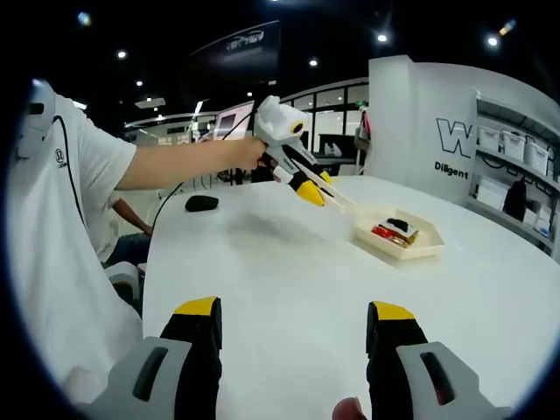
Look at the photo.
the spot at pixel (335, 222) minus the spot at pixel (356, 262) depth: 6 inches.
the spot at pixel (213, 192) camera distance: 25 inches.
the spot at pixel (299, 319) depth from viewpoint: 7 inches.
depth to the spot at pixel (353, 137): 112 inches.
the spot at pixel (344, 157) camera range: 99 inches.
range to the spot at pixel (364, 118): 90 inches.
